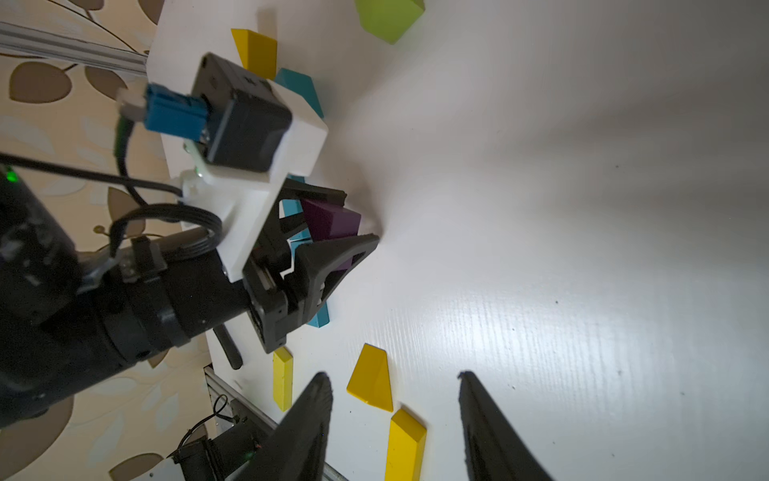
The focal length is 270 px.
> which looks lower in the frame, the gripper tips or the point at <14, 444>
The point at <14, 444>.
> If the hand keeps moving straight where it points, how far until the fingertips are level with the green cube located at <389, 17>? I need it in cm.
14.5 cm.
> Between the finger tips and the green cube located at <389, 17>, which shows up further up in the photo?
The green cube located at <389, 17>.
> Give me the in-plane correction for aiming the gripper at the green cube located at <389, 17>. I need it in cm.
Left: 0.2 cm, up: 12.7 cm.
